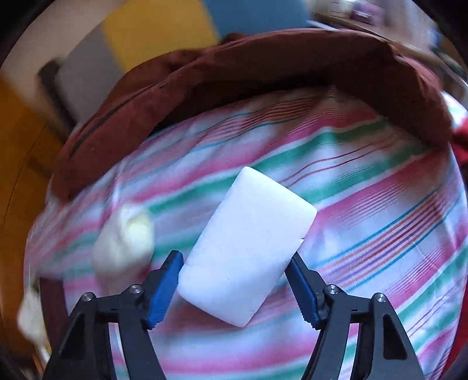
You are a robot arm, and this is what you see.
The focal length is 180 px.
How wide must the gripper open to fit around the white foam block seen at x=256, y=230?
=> 54 mm
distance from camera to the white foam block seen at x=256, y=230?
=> 102 mm
